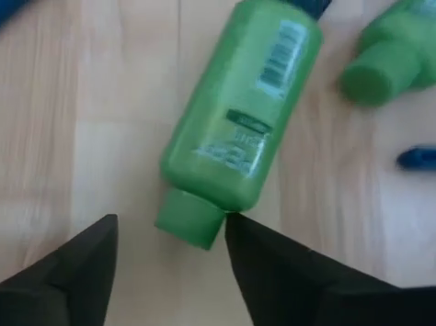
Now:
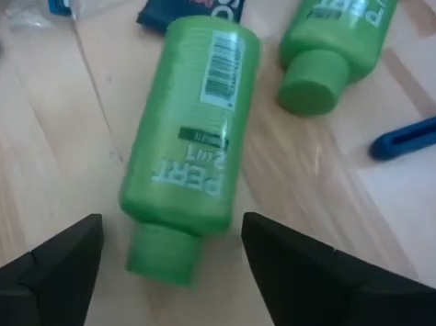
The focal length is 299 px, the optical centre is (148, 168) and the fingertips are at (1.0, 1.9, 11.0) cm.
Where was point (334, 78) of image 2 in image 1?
[401, 72]
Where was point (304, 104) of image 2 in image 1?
[363, 90]
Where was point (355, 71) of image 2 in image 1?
[423, 75]
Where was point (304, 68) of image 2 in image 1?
[378, 56]
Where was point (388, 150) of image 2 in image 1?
[417, 162]
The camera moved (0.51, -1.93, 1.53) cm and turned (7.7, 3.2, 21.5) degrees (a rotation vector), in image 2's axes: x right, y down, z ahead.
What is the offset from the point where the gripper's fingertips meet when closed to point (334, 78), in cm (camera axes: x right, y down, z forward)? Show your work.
Same point in image 1: (401, 72)
Lens distortion: small
With the camera's turn undone = (401, 72) rotated by (-7.7, -3.2, -21.5) degrees = (322, 42)
Shift in y = 42 - 78 = -36 px
Pixels from centre = 42 - 168 = -126 px
Depth = (focal length * move down - pixels from centre * move ahead) / shift = (299 * (-1.93) - (-126) * 1.53) / (-36) = (-577.07 - (-192.78)) / (-36) = -384.29 / (-36) = 10.7 cm
Right of the camera = (x - centre x) * depth / focal length = (334 - 148) * 10.7 / 299 = 6.7 cm
Down from the camera = (y - centre y) * depth / focal length = (78 - 168) * 10.7 / 299 = -3.2 cm
Offset = (right, down, depth) - fingertips = (6.7, -3.2, 10.7) - (1.0, 1.9, 11.0) = (5.7, -5.1, -0.3) cm
Would closing now pinch that exact spot? no
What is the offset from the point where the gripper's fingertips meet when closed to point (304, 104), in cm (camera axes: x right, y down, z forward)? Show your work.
Same point in image 1: (363, 90)
Lens distortion: small
With the camera's turn undone = (363, 90) rotated by (-7.7, -3.2, -21.5) degrees = (298, 68)
Shift in y = 68 - 104 = -36 px
Pixels from centre = 68 - 168 = -100 px
Depth = (focal length * move down - pixels from centre * move ahead) / shift = (299 * (-1.93) - (-100) * 1.53) / (-36) = (-577.07 - (-153)) / (-36) = -424.07 / (-36) = 11.8 cm
Right of the camera = (x - centre x) * depth / focal length = (304 - 148) * 11.8 / 299 = 6.2 cm
Down from the camera = (y - centre y) * depth / focal length = (104 - 168) * 11.8 / 299 = -2.5 cm
Offset = (right, down, depth) - fingertips = (6.2, -2.5, 11.8) - (1.0, 1.9, 11.0) = (5.2, -4.4, 0.8) cm
Would closing now pinch that exact spot? no
